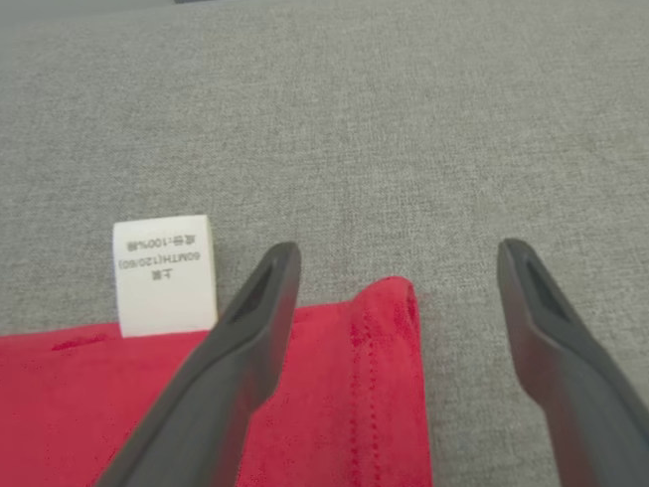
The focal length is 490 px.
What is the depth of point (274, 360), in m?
0.086
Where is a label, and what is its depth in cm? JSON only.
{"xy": [161, 248], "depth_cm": 13.1}
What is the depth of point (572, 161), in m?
0.172
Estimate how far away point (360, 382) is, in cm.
12.7
